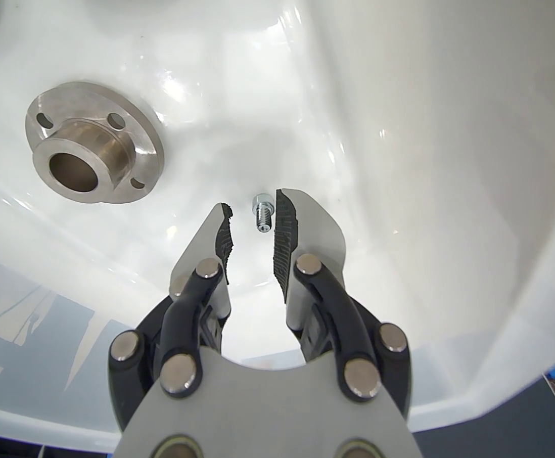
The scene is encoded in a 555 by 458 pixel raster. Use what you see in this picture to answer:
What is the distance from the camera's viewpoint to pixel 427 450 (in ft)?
2.155

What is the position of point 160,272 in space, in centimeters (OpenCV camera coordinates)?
(-9.0, 3.3, 18.6)

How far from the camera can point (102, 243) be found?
0.163m

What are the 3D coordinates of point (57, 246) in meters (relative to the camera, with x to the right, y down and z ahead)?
(-0.151, 0.012, 0.161)

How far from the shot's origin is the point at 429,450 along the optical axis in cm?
65.6

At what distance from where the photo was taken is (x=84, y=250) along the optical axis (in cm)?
16.7

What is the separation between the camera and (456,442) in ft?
2.119

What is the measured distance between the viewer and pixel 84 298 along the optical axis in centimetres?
19.9

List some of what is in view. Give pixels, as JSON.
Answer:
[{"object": "small bolt", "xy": [261, 212]}, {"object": "flange", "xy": [94, 150]}]

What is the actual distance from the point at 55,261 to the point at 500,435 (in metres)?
1.008

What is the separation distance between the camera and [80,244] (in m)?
0.163

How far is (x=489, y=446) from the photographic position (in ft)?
1.994
